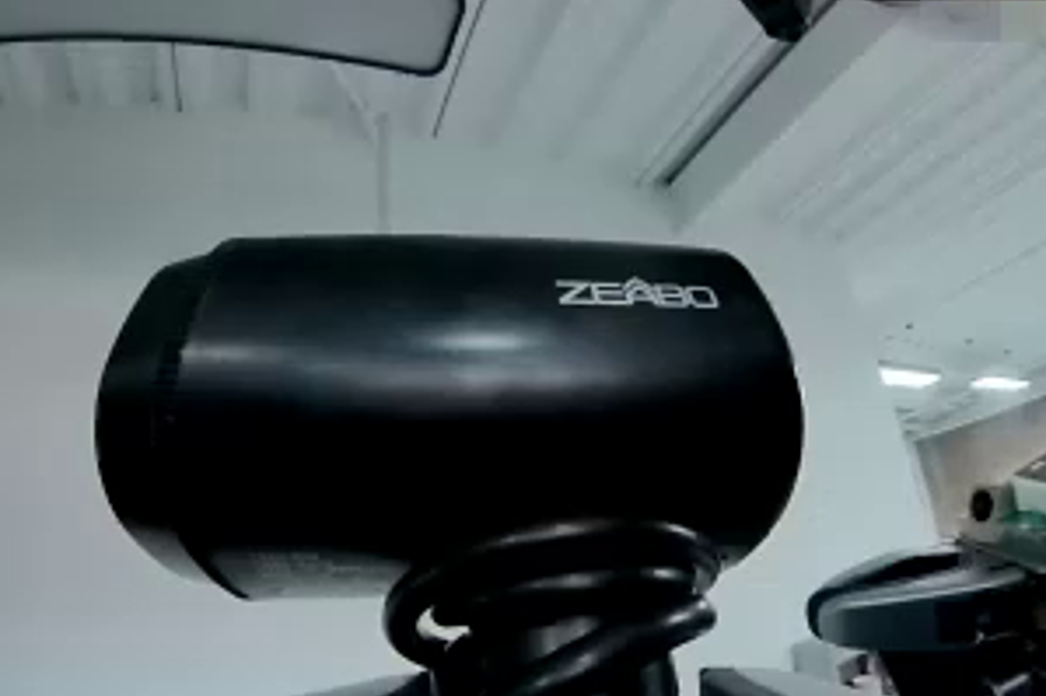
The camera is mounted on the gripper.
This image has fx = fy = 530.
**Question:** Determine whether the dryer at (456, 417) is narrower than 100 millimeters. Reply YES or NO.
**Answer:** YES

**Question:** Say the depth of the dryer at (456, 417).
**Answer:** 9.3 centimeters

